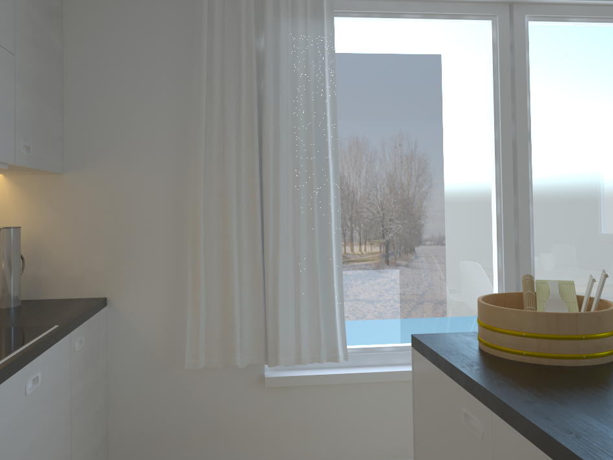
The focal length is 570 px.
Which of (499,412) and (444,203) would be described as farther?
(444,203)

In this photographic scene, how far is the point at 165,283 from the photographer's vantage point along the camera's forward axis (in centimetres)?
282

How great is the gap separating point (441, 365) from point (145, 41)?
2.09m

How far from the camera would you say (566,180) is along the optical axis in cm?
314

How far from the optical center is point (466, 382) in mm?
1460

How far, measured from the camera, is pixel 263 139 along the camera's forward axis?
2760mm

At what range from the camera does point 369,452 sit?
297 centimetres

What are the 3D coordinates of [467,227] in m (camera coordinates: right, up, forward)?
(0.86, 0.01, 3.09)

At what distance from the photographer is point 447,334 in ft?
6.20

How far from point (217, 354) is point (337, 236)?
82 centimetres

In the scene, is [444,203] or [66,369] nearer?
[66,369]

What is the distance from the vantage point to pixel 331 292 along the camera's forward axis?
9.25 feet

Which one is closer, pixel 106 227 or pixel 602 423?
pixel 602 423

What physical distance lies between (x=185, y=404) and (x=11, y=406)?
1.29 m

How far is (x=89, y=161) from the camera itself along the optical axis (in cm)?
275

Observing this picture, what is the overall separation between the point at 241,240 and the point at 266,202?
0.72 feet

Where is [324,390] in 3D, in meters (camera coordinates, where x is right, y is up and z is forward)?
(0.09, -0.80, 2.93)

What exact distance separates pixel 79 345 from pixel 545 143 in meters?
2.54

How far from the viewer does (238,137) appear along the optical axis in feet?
9.08

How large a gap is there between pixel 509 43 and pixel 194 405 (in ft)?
8.19

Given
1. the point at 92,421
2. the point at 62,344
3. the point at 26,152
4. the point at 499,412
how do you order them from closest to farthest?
the point at 499,412 → the point at 62,344 → the point at 26,152 → the point at 92,421

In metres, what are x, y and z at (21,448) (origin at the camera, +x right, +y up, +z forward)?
(-0.84, -0.64, 1.71)

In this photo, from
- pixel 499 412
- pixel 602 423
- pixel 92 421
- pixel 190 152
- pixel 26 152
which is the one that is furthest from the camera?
pixel 190 152
